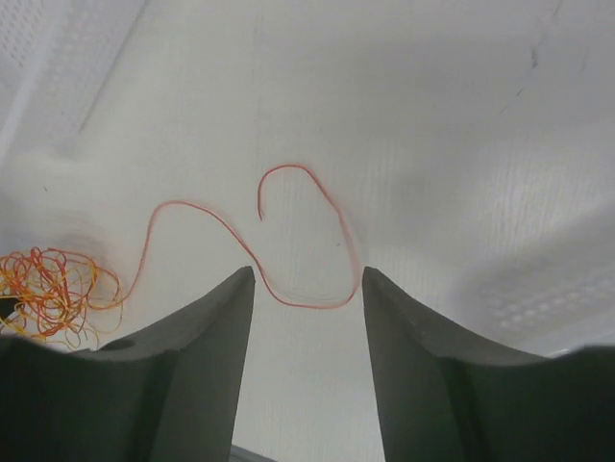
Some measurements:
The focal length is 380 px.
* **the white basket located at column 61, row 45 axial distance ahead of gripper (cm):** 21.9
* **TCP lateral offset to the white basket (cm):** left: 19.8
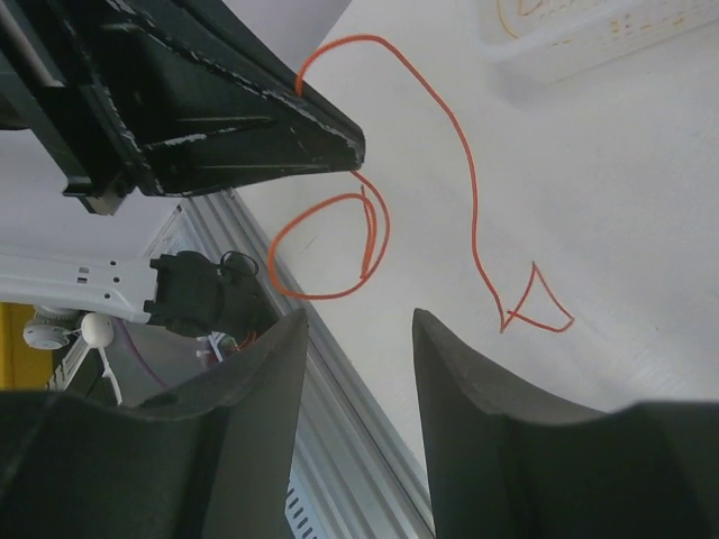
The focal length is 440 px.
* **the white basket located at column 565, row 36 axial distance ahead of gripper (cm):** 26.3
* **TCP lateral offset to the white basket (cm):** right: 15.4
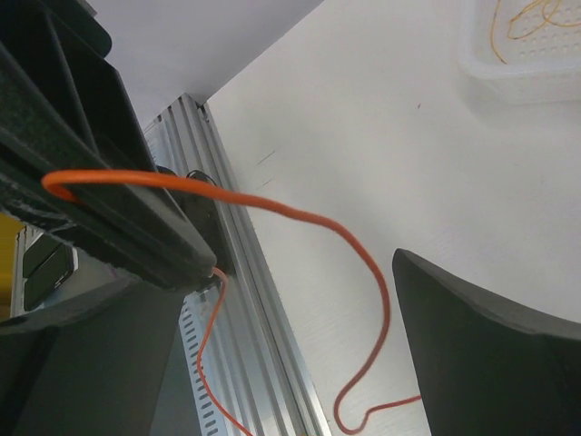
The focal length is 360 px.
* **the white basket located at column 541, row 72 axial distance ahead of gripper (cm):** 19.3
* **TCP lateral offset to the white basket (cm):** right: 20.3
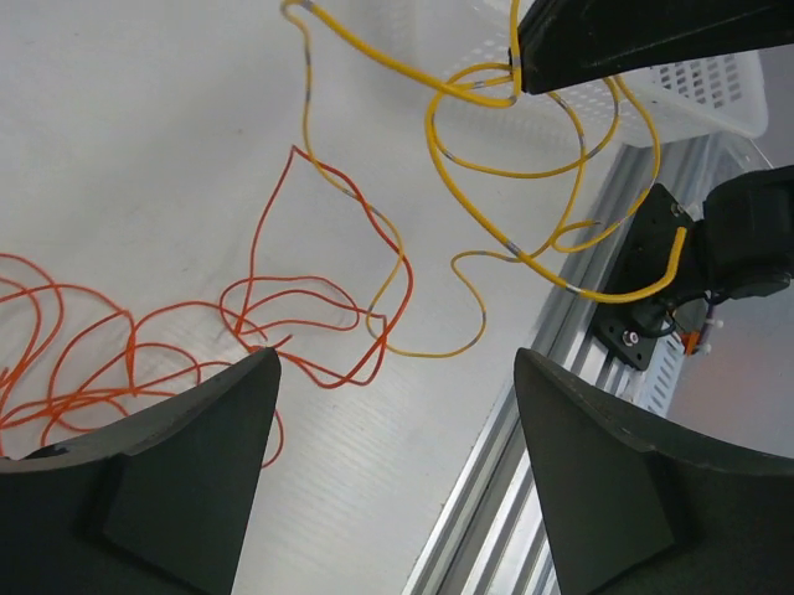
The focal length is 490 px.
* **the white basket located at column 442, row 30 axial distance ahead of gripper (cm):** 30.9
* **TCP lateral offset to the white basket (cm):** right: 4.7
